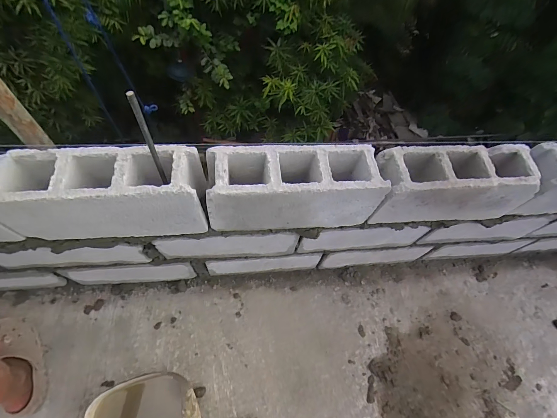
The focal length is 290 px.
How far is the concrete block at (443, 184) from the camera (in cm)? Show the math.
Edge pixels: (382, 177), (539, 172)
True size: about 40.8 cm
Size in pixels = sqrt((539 - 382)^2 + (177 - 172)^2) = 157 px
Depth = focal length * true size / size in pixels = 290 * 40.8 / 157 = 75.4 cm
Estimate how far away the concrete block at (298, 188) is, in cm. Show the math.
Edge pixels: (207, 189), (391, 184)
True size: about 43.9 cm
Size in pixels = sqrt((391 - 207)^2 + (189 - 184)^2) = 184 px
Depth = focal length * true size / size in pixels = 290 * 43.9 / 184 = 69.2 cm
